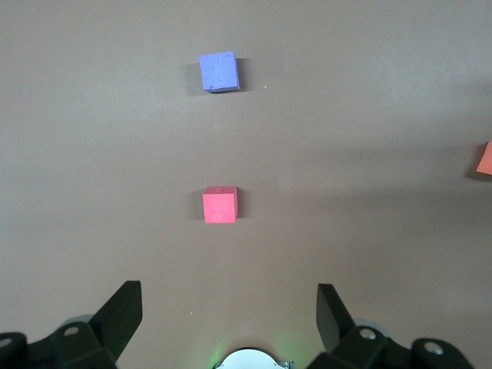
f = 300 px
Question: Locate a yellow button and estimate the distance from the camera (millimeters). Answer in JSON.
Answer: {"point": null, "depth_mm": null}

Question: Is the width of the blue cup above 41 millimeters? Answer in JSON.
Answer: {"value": null}

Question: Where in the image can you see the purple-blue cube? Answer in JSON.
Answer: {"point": [220, 72]}

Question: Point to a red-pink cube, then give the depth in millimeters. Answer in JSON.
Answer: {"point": [220, 204], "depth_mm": 575}

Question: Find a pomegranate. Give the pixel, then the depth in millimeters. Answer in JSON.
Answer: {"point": null, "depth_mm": null}

